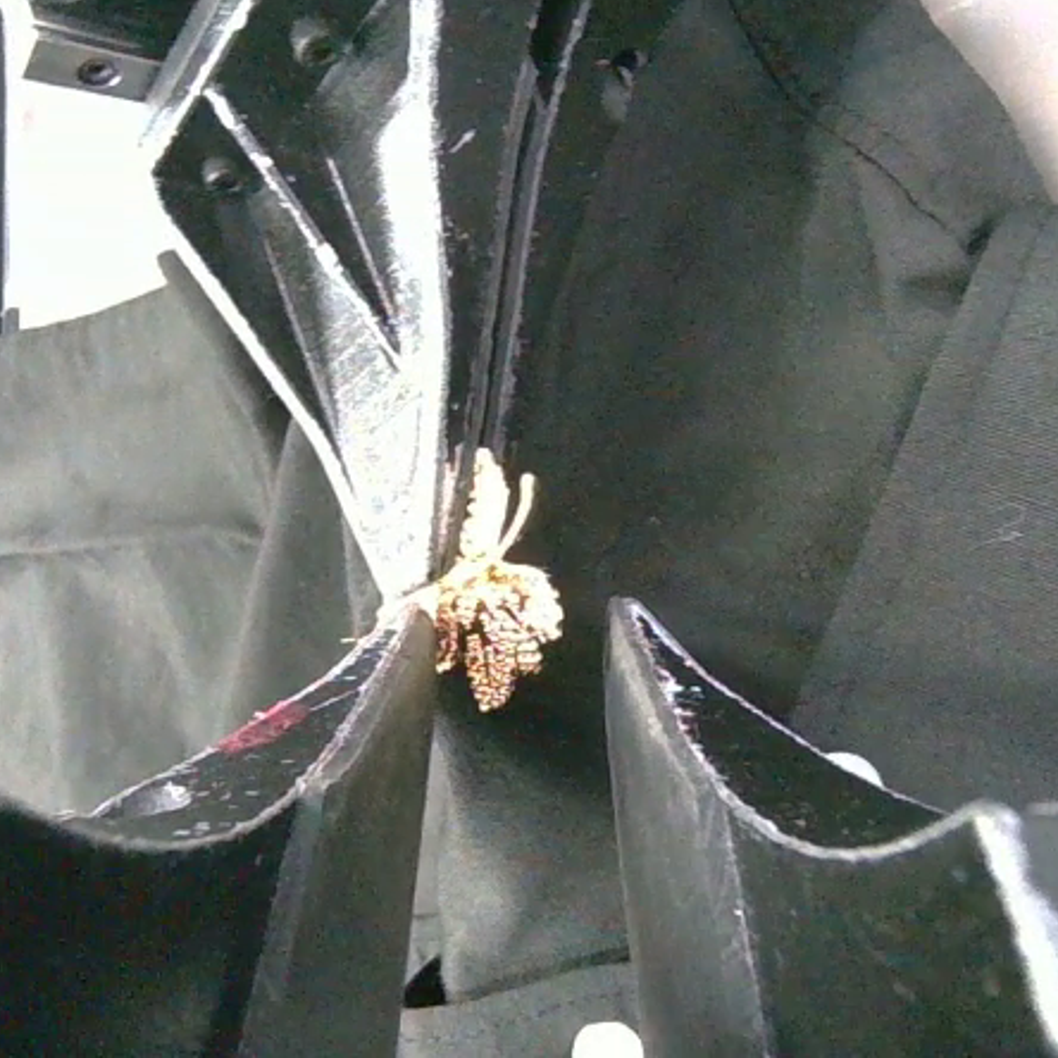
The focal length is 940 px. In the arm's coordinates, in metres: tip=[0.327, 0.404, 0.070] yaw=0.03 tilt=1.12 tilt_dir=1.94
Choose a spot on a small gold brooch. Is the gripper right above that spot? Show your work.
Small gold brooch: pixel (499, 606)
Where the gripper would land: (530, 620)
Error right in the picture ≈ -0.003 m
Error up in the picture ≈ 0.003 m
Picture right, in the arm's axes = (cos(yaw), sin(yaw)) = (cos(0.03), sin(0.03)) = (1.000, 0.030)
Picture up, in the arm's axes = (-sin(yaw), cos(yaw)) = (-0.030, 1.000)
Move = error right × picture right + error up × picture up = -0.003 × (1.000, 0.030) + 0.003 × (-0.030, 1.000) = (-0.003, 0.003) m
Target = tip + move = (0.327, 0.404) + (-0.003, 0.003) = (0.324, 0.407) m
Distance to move = √((-0.003)² + 0.003²) = 0.004 m
Lined up (within 0.02 m)? 0.004 < 0.02, so yes
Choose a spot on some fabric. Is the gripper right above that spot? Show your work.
Fabric: pixel (735, 344)
Where the gripper would land: (530, 620)
Error right in the picture ≈ 0.023 m
Error up in the picture ≈ 0.051 m
Picture right, in the arm's axes = (cos(yaw), sin(yaw)) = (cos(0.03), sin(0.03)) = (1.000, 0.030)
Picture up, in the arm's axes = (-sin(yaw), cos(yaw)) = (-0.030, 1.000)
Move = error right × picture right + error up × picture up = 0.023 × (1.000, 0.030) + 0.051 × (-0.030, 1.000) = (0.021, 0.052) m
Target = tip + move = (0.327, 0.404) + (0.021, 0.052) = (0.348, 0.456) m
Distance to move = √(0.021² + 0.052²) = 0.056 m
Lined up (within 0.02 m)? 0.056 ≥ 0.02, so no
